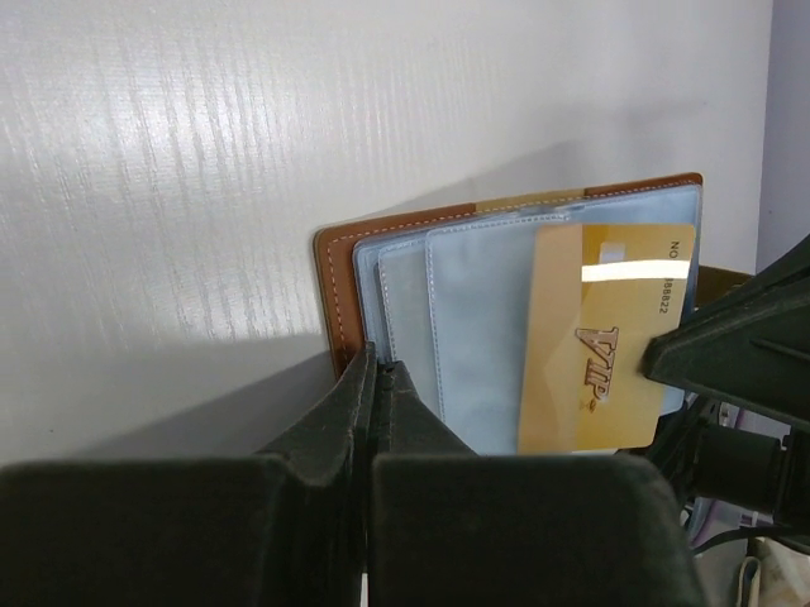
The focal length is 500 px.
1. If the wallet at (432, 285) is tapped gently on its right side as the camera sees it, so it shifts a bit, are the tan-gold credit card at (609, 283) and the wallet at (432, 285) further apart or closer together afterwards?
further apart
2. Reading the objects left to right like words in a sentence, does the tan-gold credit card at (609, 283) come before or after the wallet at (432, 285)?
after
